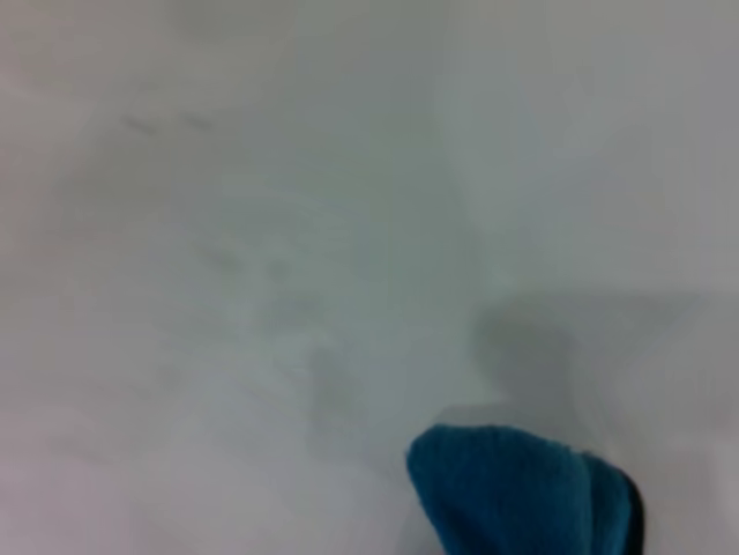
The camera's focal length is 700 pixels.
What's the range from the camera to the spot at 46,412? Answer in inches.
around 8 in
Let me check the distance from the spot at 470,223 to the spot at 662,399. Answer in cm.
around 9 cm
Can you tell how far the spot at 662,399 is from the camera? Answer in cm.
around 25 cm
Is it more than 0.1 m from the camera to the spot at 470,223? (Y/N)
Y
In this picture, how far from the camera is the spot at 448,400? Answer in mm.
around 233 mm
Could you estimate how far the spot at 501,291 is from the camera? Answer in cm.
around 24 cm
